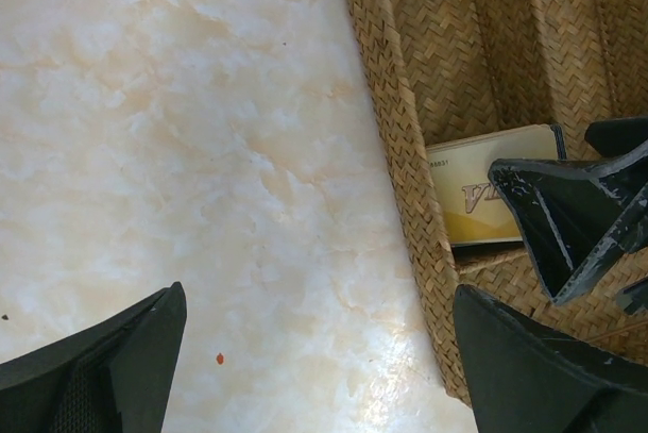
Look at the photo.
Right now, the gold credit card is 5.8 inches from the gripper tips.
